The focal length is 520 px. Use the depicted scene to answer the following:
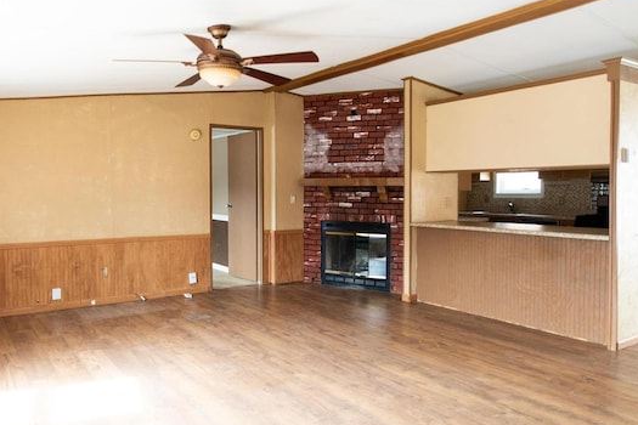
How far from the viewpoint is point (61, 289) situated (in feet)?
16.9

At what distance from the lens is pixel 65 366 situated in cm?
349

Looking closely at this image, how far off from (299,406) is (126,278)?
3.37 meters

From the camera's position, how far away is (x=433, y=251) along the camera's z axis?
5.40 metres

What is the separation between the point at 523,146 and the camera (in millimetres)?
4591

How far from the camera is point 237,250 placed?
7.04 metres

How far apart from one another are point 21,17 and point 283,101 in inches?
153

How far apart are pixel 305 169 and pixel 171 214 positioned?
1.83 metres

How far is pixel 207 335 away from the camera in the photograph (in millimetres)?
4237

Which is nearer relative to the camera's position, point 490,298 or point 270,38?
point 270,38

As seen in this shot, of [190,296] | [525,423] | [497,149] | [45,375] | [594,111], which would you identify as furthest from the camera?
[190,296]

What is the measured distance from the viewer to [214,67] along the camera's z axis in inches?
131

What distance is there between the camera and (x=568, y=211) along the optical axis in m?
7.20

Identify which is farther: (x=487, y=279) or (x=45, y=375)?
(x=487, y=279)

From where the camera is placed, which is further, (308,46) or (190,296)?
(190,296)

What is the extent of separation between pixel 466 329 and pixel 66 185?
13.5 ft

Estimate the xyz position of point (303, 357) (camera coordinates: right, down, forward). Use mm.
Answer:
(-115, 1039, 3700)

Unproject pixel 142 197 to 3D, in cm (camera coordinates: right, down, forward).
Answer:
(-195, -17, 565)

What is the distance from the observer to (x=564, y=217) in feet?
22.8

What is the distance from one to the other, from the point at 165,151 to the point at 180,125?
1.13 ft

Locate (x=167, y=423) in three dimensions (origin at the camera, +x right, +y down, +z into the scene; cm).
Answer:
(-79, 109, 265)

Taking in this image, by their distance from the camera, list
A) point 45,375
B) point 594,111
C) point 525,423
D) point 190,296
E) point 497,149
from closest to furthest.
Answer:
point 525,423 → point 45,375 → point 594,111 → point 497,149 → point 190,296

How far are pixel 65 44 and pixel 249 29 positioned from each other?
123 cm
